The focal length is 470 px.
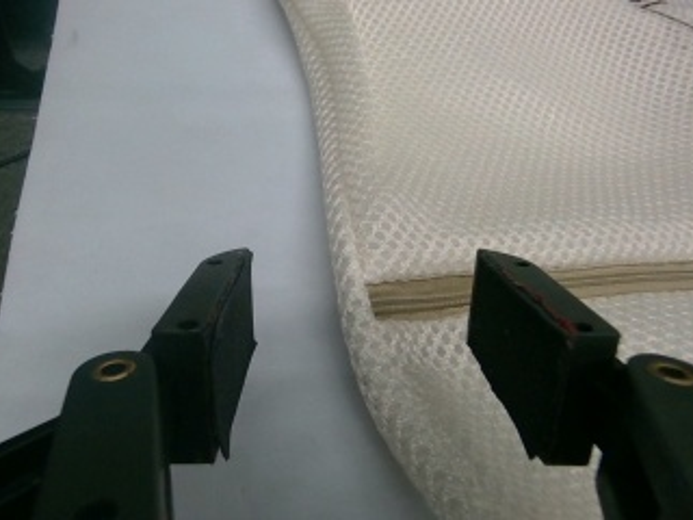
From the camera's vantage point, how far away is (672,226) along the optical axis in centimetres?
17.3

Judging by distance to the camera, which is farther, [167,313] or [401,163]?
[401,163]

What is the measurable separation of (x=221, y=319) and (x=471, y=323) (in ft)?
0.172

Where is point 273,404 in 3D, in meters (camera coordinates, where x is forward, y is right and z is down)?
(0.117, -0.018, 0.036)

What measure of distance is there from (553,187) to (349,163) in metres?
0.078

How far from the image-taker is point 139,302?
0.127 m

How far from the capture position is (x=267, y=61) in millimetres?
204

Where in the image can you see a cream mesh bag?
(551, 163)

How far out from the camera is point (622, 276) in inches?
6.28

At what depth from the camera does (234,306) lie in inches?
3.31

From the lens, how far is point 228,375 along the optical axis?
79mm

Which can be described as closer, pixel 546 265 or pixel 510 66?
pixel 546 265

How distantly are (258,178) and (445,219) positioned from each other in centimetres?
6.5

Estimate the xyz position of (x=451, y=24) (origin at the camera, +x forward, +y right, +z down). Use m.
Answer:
(0.234, 0.051, -0.116)

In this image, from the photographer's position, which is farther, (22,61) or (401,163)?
(22,61)

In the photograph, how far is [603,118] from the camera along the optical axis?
0.213m

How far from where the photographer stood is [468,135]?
0.195 m

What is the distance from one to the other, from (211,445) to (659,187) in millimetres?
189
